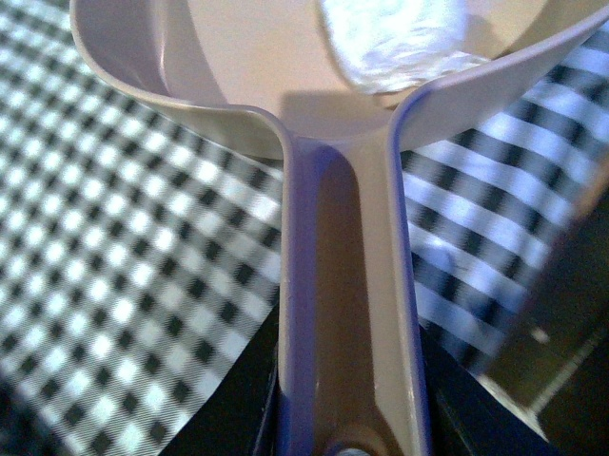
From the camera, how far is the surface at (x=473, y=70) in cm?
8.9
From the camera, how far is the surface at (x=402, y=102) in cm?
8.9
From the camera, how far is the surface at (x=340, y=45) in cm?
16.8
